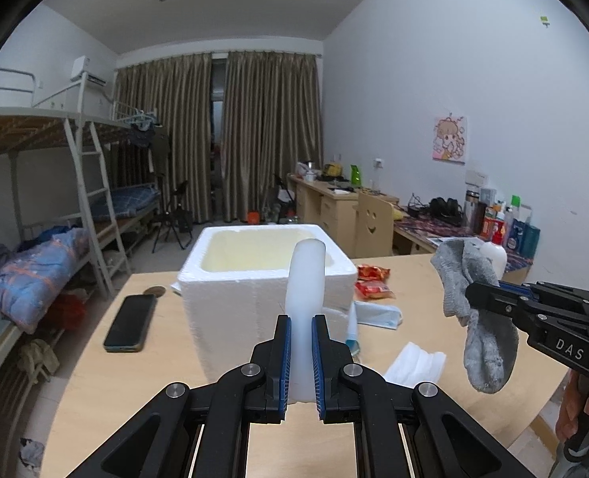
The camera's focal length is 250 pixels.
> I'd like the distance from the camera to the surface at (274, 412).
Approximately 6 centimetres.
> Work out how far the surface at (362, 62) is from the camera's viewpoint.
Approximately 210 centimetres.
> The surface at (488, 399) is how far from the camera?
Approximately 20 centimetres.
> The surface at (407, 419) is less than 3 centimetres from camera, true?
No.
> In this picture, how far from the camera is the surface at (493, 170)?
Approximately 94 centimetres.
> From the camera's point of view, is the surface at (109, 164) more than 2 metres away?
Yes.
